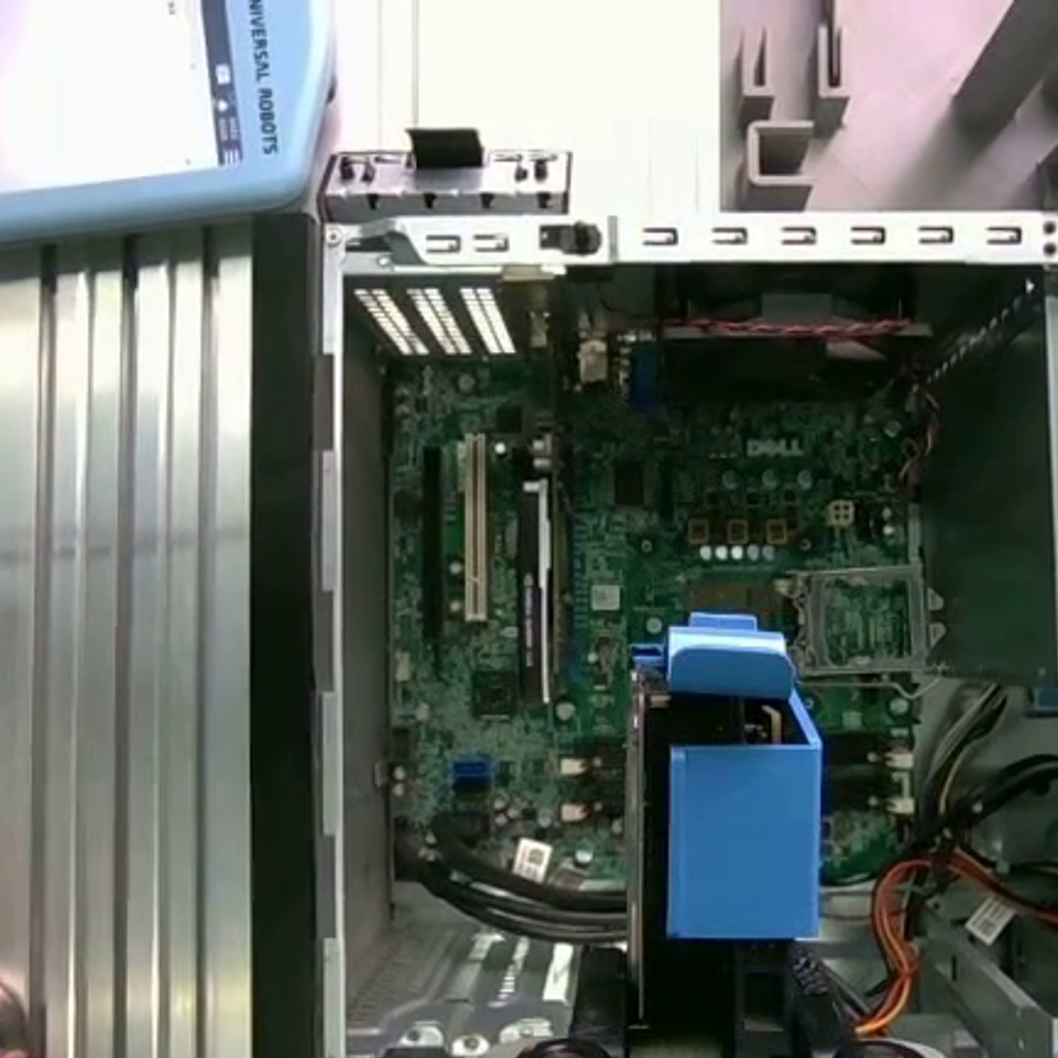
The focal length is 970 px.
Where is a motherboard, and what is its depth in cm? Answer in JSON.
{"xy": [735, 500], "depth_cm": 45.8}
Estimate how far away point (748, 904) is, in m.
0.121
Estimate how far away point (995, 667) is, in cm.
37.3
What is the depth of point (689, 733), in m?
0.126
